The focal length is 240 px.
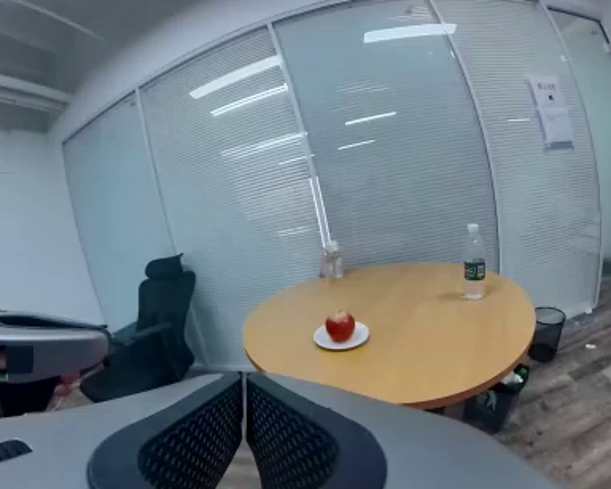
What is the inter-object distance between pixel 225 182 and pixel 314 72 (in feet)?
2.827

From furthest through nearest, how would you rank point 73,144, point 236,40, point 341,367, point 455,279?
point 73,144 → point 236,40 → point 455,279 → point 341,367

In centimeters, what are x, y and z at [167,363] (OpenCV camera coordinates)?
(-66.0, 60.5, 98.3)

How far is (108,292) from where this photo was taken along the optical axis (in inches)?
63.95

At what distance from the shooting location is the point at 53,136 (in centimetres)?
143.4

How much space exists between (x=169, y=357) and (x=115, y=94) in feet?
6.638

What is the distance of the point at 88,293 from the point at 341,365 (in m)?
2.322

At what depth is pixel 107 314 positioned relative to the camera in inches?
65.57

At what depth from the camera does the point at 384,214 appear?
54.15 inches

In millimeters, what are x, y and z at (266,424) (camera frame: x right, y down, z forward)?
(-12, 73, 83)

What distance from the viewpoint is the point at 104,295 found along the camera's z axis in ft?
5.362

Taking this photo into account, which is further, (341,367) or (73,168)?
(73,168)

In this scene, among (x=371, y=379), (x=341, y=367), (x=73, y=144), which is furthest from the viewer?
(x=73, y=144)

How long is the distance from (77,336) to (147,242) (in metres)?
1.731

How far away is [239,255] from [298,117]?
91.5 centimetres

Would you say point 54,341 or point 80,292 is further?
point 80,292

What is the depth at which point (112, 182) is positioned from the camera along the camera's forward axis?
4.834 ft

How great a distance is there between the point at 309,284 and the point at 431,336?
0.691 metres

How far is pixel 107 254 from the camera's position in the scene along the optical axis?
1.569 m

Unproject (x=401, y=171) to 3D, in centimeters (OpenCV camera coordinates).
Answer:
(54.7, -40.4, 133.7)

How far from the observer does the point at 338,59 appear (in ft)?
4.160

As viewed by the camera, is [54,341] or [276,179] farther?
[276,179]

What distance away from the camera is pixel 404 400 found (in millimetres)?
383
